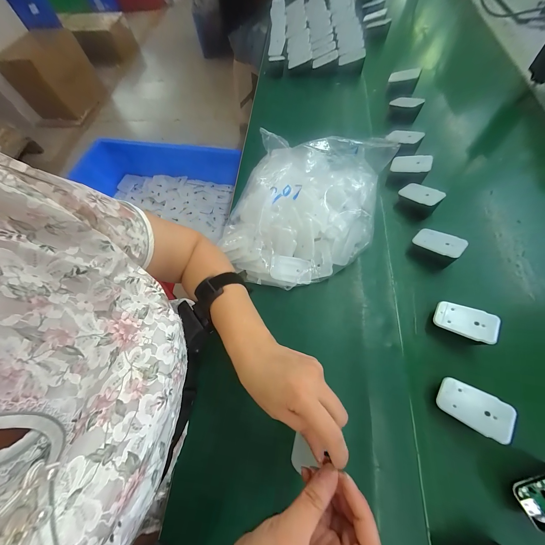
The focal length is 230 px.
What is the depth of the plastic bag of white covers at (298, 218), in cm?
38.0
